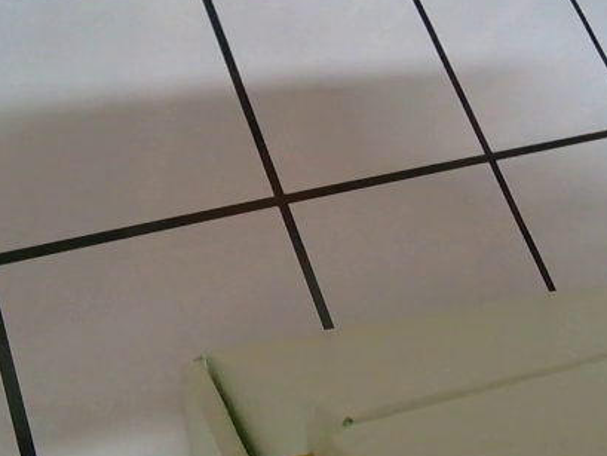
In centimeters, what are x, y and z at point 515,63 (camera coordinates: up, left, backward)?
(7.9, -10.2, -28.7)

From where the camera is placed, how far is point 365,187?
23.1 cm

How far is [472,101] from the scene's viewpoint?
26.8 cm

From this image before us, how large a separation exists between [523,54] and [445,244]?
0.392 feet

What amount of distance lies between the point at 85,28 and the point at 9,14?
0.083 feet

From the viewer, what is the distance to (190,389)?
0.546ft

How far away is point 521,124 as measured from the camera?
0.271 meters

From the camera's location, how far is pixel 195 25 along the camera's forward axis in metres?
0.238

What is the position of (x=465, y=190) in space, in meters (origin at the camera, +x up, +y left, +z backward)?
(0.015, -0.068, -0.246)

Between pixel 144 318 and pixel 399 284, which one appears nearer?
pixel 144 318

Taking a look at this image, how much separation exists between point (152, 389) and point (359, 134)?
0.128 metres

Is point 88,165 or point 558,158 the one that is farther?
point 558,158

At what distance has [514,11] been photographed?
0.301 m

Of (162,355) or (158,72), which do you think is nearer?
(162,355)

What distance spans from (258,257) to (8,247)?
79 millimetres

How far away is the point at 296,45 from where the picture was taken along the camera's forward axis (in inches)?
9.84

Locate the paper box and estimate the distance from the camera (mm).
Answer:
(555, 424), 79 mm

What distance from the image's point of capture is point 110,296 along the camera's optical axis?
0.186 m
